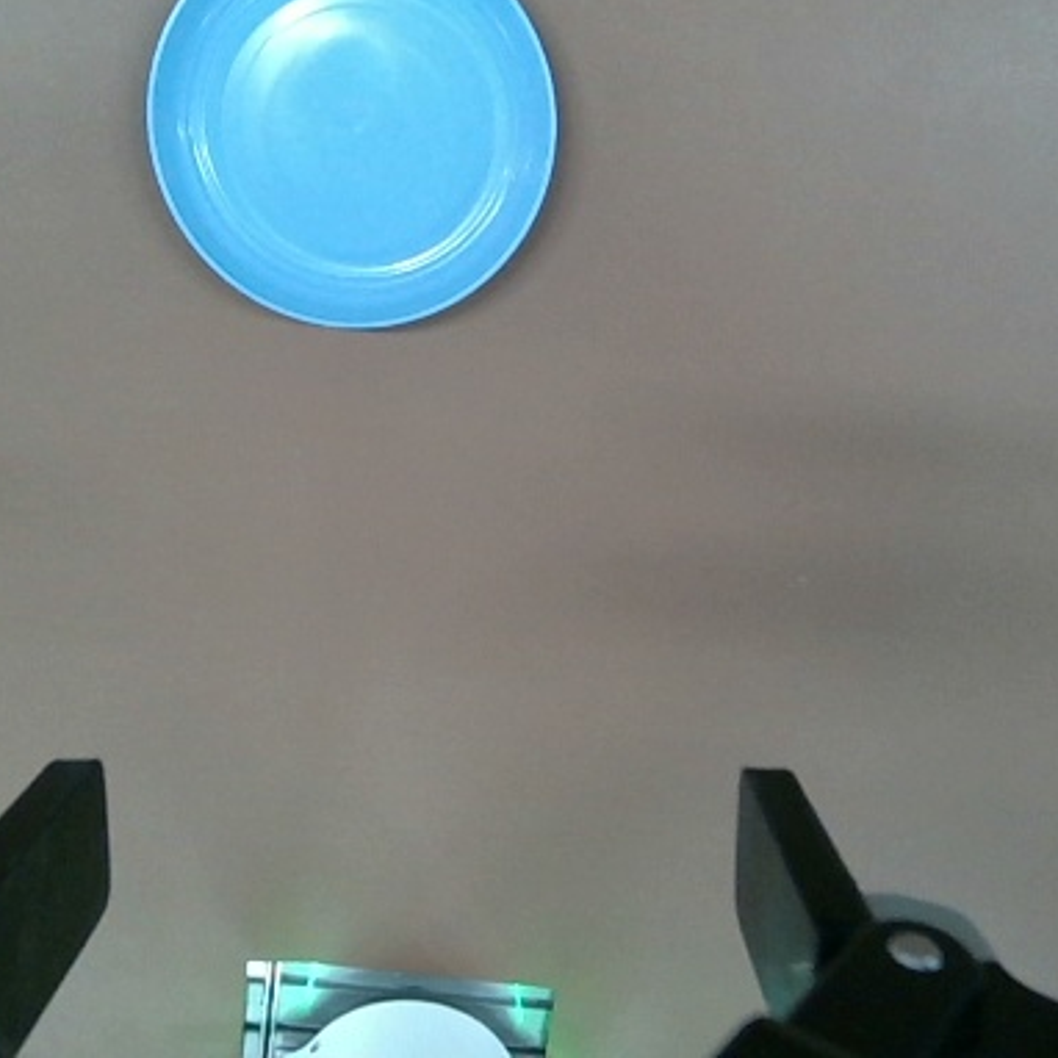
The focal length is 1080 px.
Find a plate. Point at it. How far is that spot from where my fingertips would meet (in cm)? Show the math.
Where the fingertips would meet: at (432, 788), depth ≈ 16.4 cm
Plate: at (350, 103), depth ≈ 53.6 cm
Ahead = object depth − fingertip depth = 53.6 − 16.4 = 37.2 cm
Right of the fingertips ≈ -6.6 cm
Down from the fingertips ≈ -20.7 cm
Straight-line distance = √(ahead² + right² + down²) = √(37.2² + (-6.6)² + (-20.7)²) = 43.1 cm
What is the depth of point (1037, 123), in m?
0.550
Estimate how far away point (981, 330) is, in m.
0.578
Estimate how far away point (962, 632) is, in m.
0.624
